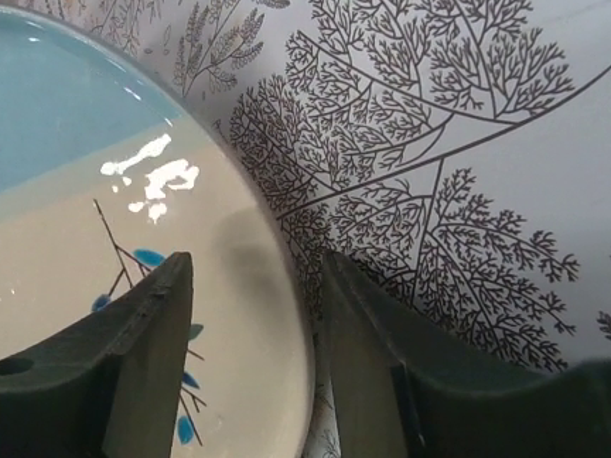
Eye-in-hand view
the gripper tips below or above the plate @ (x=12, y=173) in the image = below
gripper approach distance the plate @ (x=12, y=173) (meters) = 0.04
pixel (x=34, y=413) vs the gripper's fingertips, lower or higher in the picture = lower
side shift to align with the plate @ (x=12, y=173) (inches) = 3 left
